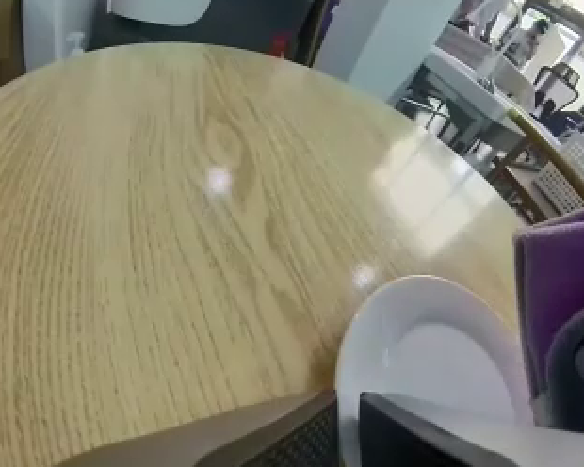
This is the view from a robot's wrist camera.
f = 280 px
Give me the range from the camera to the point at 356,209. I need it in cm. No need to be exact. Format: JSON Answer: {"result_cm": 20}
What's the camera's distance to the point at 370,14, in cm? No need to be exact. Format: JSON Answer: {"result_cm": 59}
What distance separates the point at 456,328 from the point at 125,95, in cm? No need to be exact. Format: JSON Answer: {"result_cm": 29}
how far is the point at 579,144 from the point at 381,61 in real life
I need it in cm. No need to be exact. Format: JSON Answer: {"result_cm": 62}
Which of the point at 456,328 and the point at 125,95 is the camera farther from? Format: JSON Answer: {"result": "point at 125,95"}
